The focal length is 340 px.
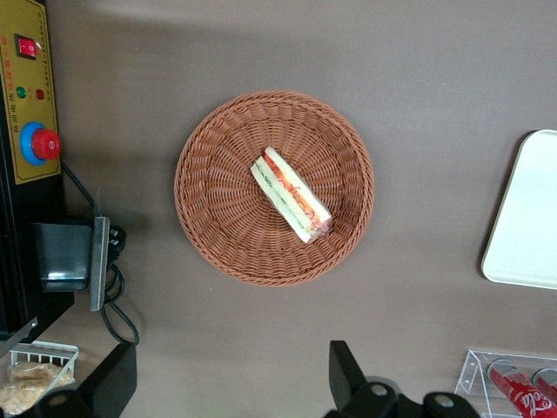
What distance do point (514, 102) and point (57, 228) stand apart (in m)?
0.712

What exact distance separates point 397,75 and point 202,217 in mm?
369

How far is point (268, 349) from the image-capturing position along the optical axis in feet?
2.064

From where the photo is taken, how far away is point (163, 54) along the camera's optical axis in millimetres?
493

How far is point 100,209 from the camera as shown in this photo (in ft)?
1.809

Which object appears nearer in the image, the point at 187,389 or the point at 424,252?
the point at 424,252

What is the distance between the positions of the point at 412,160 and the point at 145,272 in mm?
484

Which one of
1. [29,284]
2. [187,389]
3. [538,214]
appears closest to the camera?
[29,284]

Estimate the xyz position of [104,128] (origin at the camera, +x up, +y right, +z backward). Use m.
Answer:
(0.131, -0.273, -0.518)

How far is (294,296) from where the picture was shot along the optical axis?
601 mm

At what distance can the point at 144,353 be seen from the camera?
625 mm

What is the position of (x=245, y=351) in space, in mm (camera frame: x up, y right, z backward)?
(-258, -65, -629)

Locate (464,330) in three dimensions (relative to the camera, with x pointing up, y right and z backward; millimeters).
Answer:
(-219, 343, -628)

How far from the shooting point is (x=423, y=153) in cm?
54.0

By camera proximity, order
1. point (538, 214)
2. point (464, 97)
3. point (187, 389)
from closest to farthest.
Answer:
1. point (464, 97)
2. point (538, 214)
3. point (187, 389)

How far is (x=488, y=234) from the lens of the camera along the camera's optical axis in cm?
57.9

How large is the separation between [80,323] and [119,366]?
1.923 feet

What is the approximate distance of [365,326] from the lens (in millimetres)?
622

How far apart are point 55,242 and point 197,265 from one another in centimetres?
21.1

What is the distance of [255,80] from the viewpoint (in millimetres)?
505

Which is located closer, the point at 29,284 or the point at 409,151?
the point at 29,284

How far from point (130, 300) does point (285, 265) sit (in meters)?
0.286

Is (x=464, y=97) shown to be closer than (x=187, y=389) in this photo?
Yes
